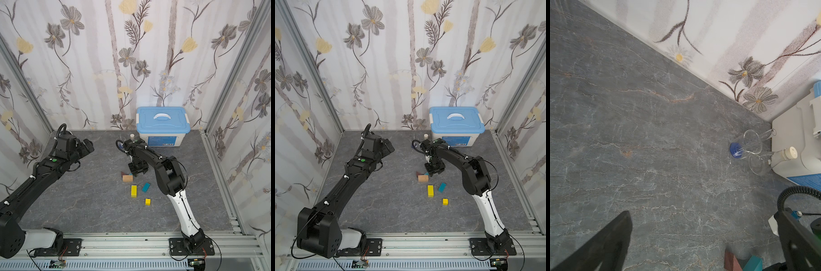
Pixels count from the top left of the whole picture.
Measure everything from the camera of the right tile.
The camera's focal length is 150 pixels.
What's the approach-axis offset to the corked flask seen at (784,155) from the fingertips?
I'd say 23.0 centimetres.
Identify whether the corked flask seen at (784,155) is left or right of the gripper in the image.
Confirmed: right.
